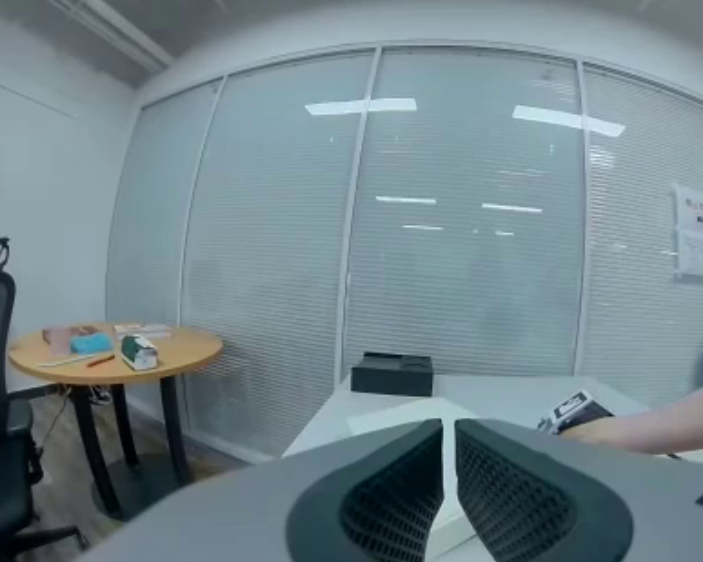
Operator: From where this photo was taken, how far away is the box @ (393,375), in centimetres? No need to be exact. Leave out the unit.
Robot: 78
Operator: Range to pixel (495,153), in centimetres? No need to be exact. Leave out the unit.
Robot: 102
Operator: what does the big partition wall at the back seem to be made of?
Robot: it seems to be glass panels set in a light frame.
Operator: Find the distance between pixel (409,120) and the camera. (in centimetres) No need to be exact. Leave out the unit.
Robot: 116
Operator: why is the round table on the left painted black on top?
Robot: the top of the round table isn't black, it's a light wood colour.
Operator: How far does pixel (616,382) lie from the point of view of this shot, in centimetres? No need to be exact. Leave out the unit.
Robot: 78
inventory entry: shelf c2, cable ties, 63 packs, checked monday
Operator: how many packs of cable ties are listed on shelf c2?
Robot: 63 packs
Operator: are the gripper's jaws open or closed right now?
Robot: they look nearly closed, with just a narrow gap between the tips.
